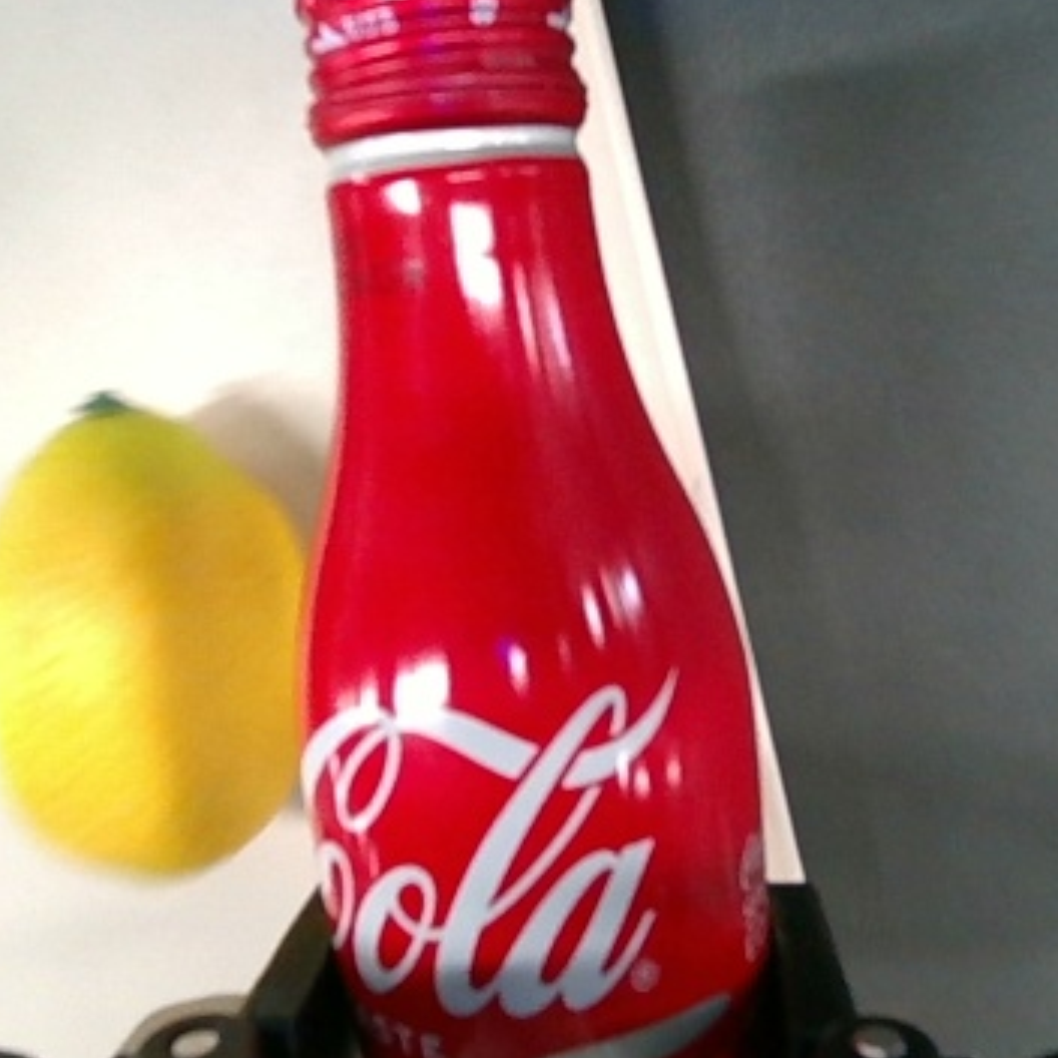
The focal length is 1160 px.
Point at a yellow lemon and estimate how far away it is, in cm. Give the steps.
Pixel: (142, 569)
Endpoints: (133, 866), (142, 409)
Span in pixels = √((142 − 133)² + (866 − 409)²) = 457 px
Actual span ≈ 7.5 cm
Distance = focal length × actual span / span in pixels = 1160 × 7.5 / 457 = 19.0 cm
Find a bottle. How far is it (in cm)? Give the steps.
Pixel: (530, 770)
Endpoints: (311, 615), (722, 586)
Span in pixels = √((722 − 311)² + (615 − 586)²) = 412 px
Actual span ≈ 4.4 cm
Distance = focal length × actual span / span in pixels = 1160 × 4.4 / 412 = 12.4 cm
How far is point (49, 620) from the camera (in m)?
0.178
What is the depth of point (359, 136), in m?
0.112
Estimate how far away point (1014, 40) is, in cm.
18.8
